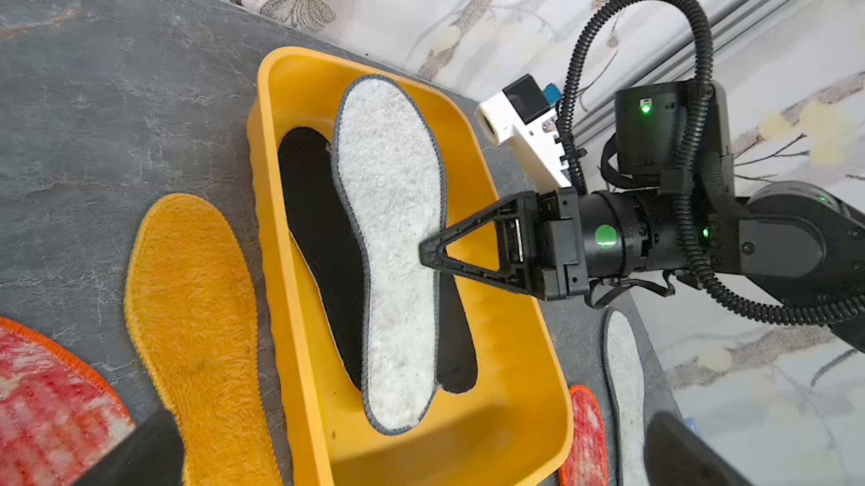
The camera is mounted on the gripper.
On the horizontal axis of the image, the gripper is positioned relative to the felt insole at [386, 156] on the right.
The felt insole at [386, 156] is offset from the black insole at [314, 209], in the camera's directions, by 6 cm to the right, 4 cm up and 6 cm back.
